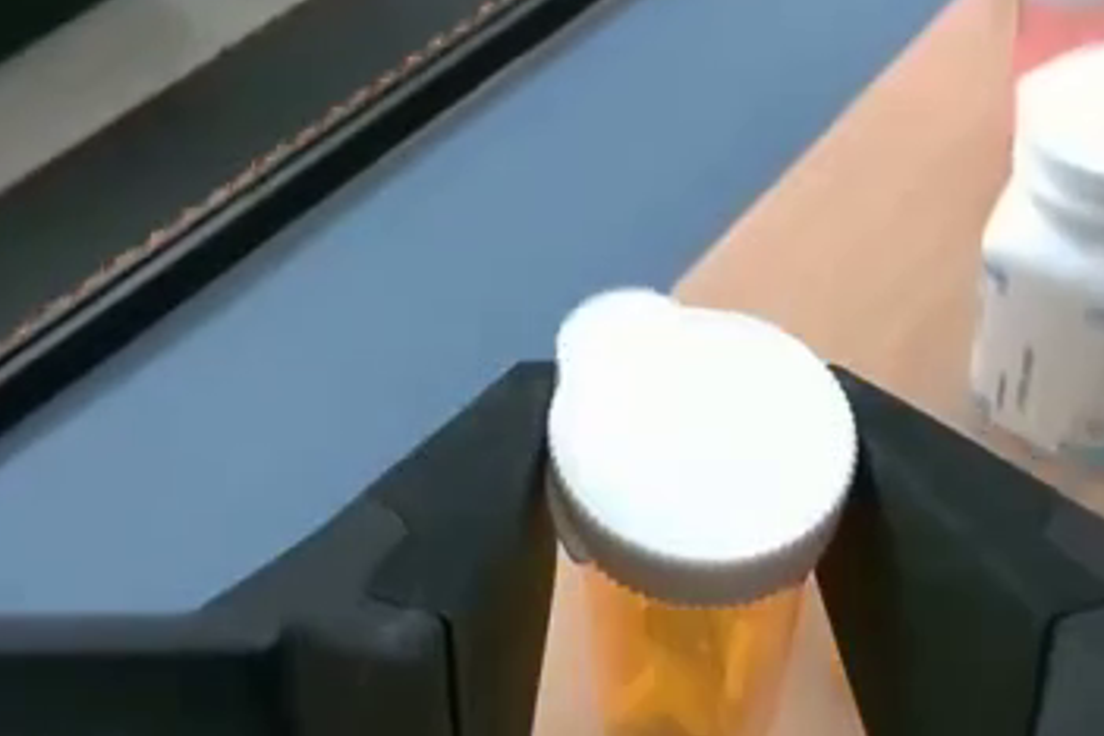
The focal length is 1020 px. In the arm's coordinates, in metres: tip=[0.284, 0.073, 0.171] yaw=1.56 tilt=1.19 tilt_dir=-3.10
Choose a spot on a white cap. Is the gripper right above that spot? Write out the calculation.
White cap: at (696, 479)
Going straight down, the gripper lands at: (682, 407)
Error right in the image ≈ 0.001 m
Error up in the image ≈ -0.021 m
Image right, in the arm's axes = (cos(yaw), sin(yaw)) = (cos(1.56), sin(1.56)) = (0.011, 1.000)
Image up, in the arm's axes = (-sin(yaw), cos(yaw)) = (-1.000, 0.011)
Move = error right × image right + error up × image up = 0.001 × (0.011, 1.000) + (-0.021) × (-1.000, 0.011) = (0.021, 0.001) m
Target = tip + move = (0.284, 0.073) + (0.021, 0.001) = (0.305, 0.074) m
Distance to move = √(0.021² + 0.001²) = 0.021 m
Lined up (within 0.02 m)? 0.021 ≥ 0.02, so no
